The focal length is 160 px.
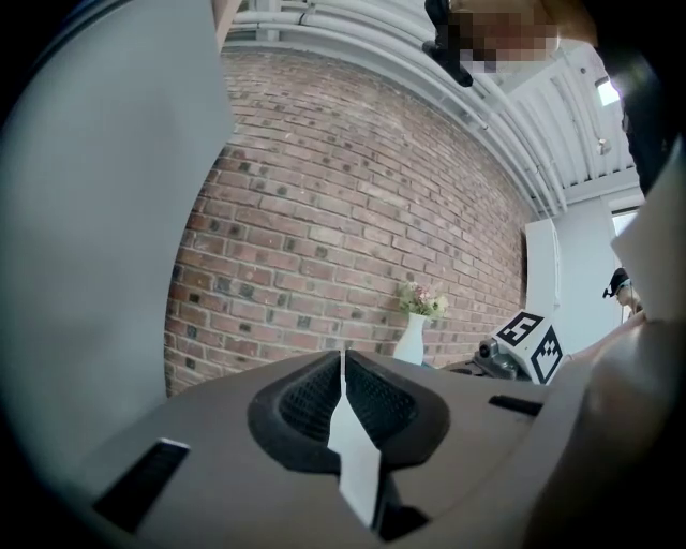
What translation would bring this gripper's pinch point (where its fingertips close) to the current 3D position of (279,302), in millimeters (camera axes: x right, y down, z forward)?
(-220, 47, 391)

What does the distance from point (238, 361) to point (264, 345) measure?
0.368 feet

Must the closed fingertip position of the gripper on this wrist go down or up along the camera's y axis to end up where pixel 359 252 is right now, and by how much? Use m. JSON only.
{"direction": "up", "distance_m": 0.126}

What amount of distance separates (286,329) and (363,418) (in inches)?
18.98

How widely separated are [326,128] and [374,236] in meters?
0.542

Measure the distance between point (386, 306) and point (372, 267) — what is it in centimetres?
16.2

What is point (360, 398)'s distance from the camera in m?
0.084

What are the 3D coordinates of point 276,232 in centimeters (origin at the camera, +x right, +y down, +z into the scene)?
(-22.8, -13.4, 50.8)

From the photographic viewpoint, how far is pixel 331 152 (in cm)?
57.8

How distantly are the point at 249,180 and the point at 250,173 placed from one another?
33 millimetres

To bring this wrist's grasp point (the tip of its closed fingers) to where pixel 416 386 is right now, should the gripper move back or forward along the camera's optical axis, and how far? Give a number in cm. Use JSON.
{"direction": "back", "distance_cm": 5.5}

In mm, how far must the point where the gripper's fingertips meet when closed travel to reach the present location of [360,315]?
486

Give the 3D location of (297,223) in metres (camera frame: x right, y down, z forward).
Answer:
(-0.161, -0.167, 0.529)

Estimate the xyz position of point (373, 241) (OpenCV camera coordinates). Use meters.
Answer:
(0.112, -0.117, 0.610)

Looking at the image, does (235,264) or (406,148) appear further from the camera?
(406,148)

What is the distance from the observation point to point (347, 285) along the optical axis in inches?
22.48

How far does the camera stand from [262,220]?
1.624 ft

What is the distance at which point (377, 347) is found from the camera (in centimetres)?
59.4

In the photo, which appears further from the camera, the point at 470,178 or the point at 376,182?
the point at 470,178

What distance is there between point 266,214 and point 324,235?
8.31 inches

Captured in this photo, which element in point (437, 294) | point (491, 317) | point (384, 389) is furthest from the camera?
point (491, 317)

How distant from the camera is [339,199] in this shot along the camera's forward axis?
22.74 inches

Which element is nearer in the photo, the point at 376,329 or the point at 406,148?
the point at 376,329

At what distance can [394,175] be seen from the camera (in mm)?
662

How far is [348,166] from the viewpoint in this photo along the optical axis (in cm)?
59.7

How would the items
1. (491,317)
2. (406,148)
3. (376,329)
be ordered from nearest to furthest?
(376,329)
(406,148)
(491,317)

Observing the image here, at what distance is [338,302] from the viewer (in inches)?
21.98
